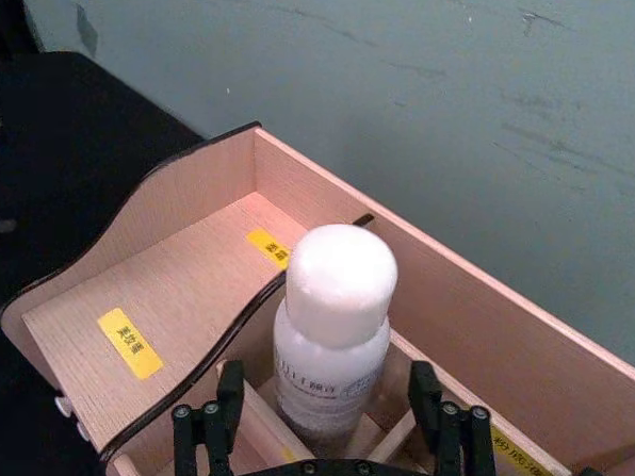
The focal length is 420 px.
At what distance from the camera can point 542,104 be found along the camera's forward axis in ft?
0.783

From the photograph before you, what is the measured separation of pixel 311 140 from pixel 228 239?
5.97 inches

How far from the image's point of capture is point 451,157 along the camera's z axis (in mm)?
298

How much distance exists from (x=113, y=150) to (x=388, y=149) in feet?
1.105

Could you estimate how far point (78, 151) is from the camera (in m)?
0.481

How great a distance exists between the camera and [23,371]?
0.951ft

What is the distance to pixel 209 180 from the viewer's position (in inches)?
11.03

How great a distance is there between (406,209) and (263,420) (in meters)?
0.223

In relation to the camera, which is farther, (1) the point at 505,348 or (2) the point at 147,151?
(2) the point at 147,151

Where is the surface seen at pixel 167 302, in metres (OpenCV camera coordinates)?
(-0.088, 0.038, 0.244)

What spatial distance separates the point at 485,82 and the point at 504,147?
0.139ft

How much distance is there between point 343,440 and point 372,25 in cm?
26.0

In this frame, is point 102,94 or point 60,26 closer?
point 102,94

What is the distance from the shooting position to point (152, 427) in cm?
18.5

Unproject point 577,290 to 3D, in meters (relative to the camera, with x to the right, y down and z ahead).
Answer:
(0.174, 0.035, 0.282)

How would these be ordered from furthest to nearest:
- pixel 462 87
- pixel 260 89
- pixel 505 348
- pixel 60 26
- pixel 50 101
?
pixel 60 26, pixel 50 101, pixel 260 89, pixel 462 87, pixel 505 348

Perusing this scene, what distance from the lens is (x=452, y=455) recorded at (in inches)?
4.76

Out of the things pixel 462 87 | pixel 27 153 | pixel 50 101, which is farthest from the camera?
pixel 50 101

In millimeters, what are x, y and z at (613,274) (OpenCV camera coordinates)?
(182, 22, 260)

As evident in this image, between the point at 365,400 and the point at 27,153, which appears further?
the point at 27,153

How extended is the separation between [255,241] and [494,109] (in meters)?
0.173

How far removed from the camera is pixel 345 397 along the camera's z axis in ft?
0.511

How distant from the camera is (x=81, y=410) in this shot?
0.197 meters
